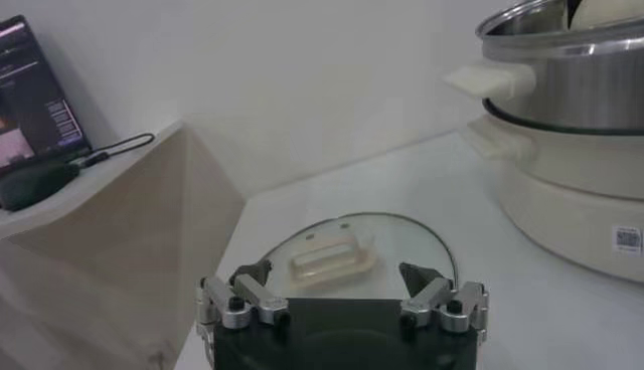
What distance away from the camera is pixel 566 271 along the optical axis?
0.31 meters

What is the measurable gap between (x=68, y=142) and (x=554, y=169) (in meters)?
0.79

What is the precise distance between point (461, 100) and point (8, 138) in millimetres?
890

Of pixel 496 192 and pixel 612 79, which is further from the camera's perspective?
pixel 496 192

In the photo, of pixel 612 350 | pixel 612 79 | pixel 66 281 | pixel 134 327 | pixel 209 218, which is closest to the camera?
pixel 612 79

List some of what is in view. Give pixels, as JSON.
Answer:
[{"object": "lid", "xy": [378, 246]}]

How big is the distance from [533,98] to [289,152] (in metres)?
0.48

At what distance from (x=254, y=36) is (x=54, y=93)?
0.40 metres

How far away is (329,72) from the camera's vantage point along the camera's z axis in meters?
0.60

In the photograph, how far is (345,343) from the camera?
0.13m

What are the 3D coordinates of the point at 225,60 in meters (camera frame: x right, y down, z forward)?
(-0.178, -0.228, 0.601)

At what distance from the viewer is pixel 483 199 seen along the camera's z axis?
44.5 centimetres

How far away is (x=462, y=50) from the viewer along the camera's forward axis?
1.902 ft

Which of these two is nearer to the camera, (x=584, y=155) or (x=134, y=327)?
(x=584, y=155)

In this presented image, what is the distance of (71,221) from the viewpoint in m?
0.77

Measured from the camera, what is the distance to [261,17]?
1.860ft

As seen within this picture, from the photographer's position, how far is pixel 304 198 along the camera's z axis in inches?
24.54

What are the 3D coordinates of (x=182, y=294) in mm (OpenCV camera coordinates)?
(-372, 285, 870)
